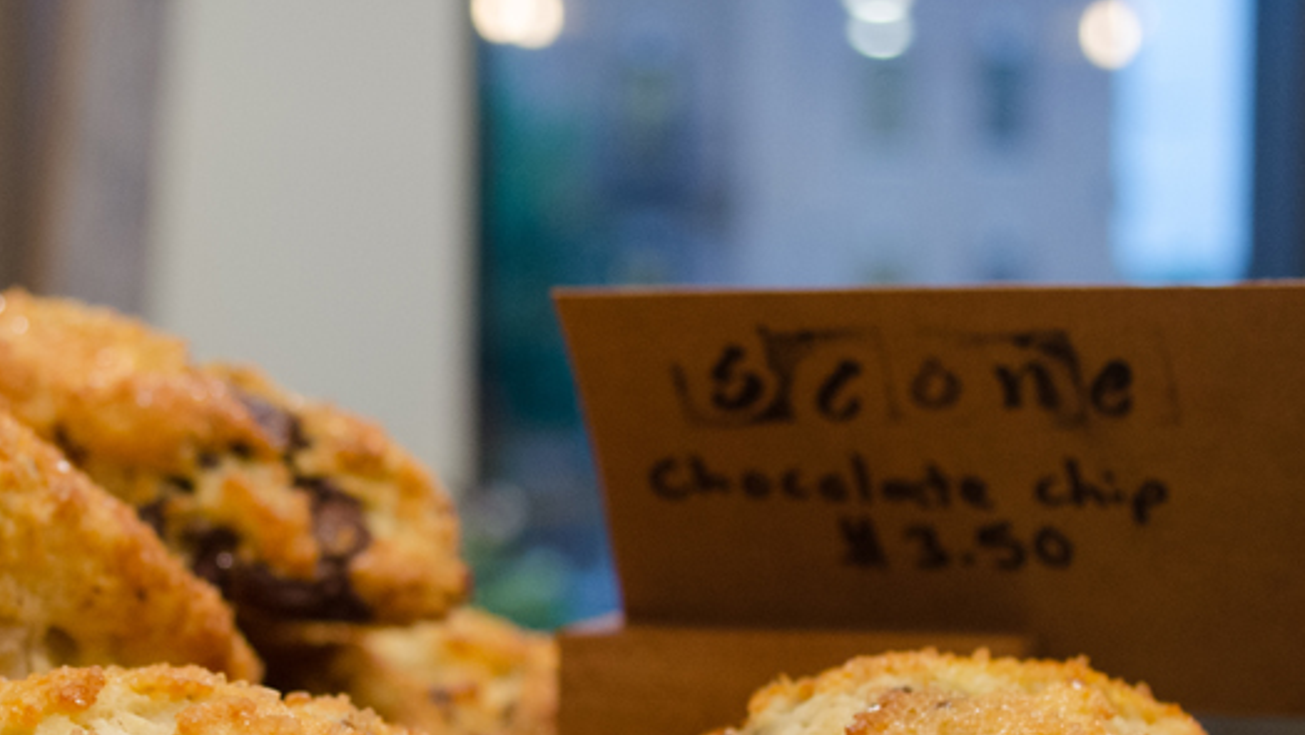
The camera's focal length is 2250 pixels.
the cardboard price sign seen at (x=999, y=469) distance to camera (centimetres) ... 26.2
the dark chocolate chunk seen at (x=277, y=586) real-world length (centimetres) ... 2.2
d(the dark chocolate chunk seen at (x=277, y=586), the cardboard price sign seen at (x=999, y=469)) (centimetres) ... 8.6
